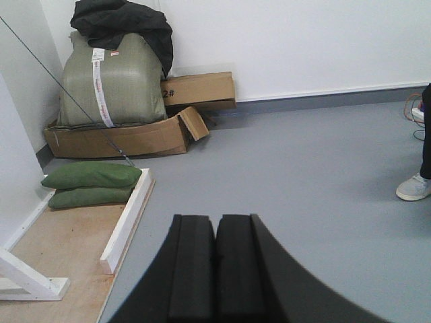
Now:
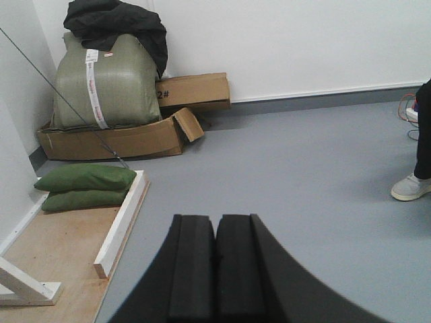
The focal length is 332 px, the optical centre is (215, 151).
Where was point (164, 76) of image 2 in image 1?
[170, 75]
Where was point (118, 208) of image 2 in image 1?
[123, 205]
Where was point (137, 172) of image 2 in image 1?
[143, 170]
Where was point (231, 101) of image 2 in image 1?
[236, 100]
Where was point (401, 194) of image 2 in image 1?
[406, 194]
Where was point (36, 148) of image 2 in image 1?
[43, 146]
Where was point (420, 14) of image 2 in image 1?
[426, 14]
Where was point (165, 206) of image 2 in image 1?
[170, 204]
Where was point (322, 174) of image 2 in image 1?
[326, 174]
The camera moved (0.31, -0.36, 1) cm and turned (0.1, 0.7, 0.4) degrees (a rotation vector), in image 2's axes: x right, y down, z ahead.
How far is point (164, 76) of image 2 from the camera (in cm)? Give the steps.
Same point in image 1: (170, 75)
Lens distortion: small
Without the rotation = (170, 75) rotated by (-0.1, -0.7, -0.4) degrees = (165, 76)
Disparity in x = 165 - 164 = 1 px, too small to triangulate
Depth by eye: about 242.1 cm
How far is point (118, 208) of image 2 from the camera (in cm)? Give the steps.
Same point in image 1: (123, 205)
Lens distortion: small
Without the rotation = (123, 205) rotated by (-0.1, -0.7, -0.4) degrees = (119, 206)
Disparity in y = 206 - 208 = -2 px, too small to triangulate
Depth by eye: about 164.9 cm
